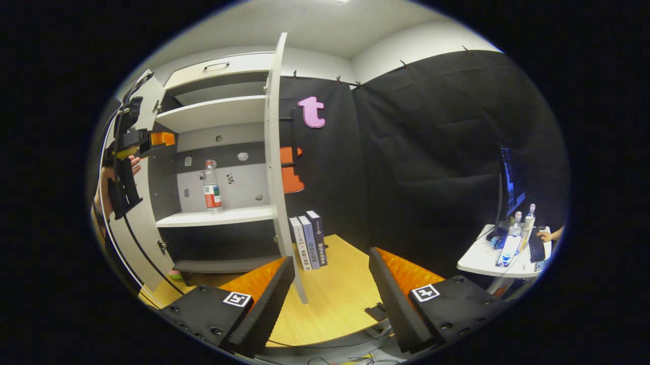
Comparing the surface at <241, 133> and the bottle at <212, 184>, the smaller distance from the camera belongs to the bottle at <212, 184>.
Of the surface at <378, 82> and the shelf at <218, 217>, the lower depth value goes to the shelf at <218, 217>.
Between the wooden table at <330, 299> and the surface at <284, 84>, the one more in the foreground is the wooden table at <330, 299>.
